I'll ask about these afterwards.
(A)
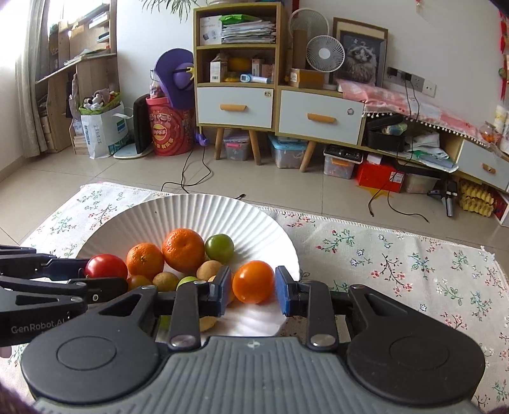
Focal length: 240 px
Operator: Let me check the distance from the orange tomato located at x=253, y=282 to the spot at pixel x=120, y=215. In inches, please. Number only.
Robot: 7.0
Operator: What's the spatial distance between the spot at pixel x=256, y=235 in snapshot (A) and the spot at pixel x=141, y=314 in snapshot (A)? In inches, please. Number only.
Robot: 6.7
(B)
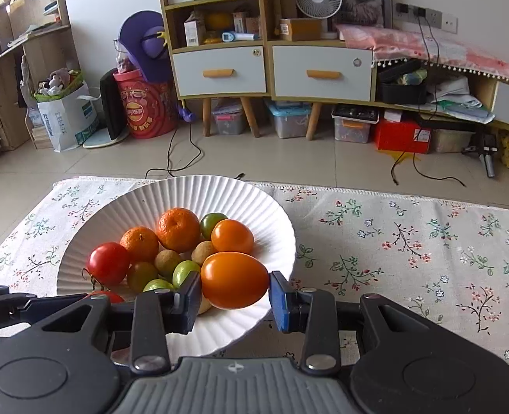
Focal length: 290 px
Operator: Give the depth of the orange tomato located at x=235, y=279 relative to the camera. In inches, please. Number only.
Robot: 5.1
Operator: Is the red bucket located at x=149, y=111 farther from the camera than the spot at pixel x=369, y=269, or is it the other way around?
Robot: red bucket located at x=149, y=111
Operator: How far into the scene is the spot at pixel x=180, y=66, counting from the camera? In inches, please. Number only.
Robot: 39.9
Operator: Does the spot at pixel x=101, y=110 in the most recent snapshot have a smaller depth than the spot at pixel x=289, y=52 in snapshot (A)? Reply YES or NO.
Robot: NO.
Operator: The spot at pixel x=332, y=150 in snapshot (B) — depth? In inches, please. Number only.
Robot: 42.5
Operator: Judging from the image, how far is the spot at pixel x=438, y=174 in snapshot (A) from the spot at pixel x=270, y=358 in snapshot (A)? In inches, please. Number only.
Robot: 50.3
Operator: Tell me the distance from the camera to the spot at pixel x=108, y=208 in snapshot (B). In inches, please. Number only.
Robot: 10.9
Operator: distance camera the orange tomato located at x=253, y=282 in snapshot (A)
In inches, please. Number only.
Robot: 5.7
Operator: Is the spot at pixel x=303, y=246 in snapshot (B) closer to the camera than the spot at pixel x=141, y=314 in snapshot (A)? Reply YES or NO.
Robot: NO.
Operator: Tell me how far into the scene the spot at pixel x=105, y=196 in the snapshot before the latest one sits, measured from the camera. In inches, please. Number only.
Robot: 13.4
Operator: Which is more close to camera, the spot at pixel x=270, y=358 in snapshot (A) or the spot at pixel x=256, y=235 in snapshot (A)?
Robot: spot at pixel x=270, y=358 in snapshot (A)
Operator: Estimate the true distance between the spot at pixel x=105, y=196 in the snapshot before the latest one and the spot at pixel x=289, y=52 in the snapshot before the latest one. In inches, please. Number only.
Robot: 38.0
